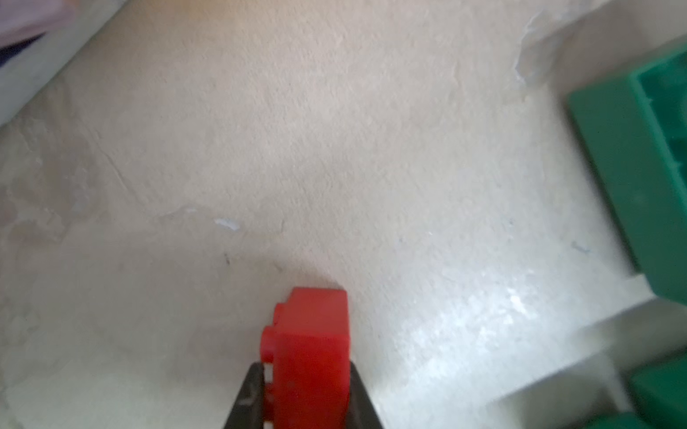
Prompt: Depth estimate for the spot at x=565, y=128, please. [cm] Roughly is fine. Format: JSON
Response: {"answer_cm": 10}

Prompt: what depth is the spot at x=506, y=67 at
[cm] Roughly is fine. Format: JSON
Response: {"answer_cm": 10}

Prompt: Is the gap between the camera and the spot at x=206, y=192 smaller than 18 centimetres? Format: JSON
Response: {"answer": true}

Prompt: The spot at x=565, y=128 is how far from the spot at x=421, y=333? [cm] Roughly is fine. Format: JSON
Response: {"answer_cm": 8}

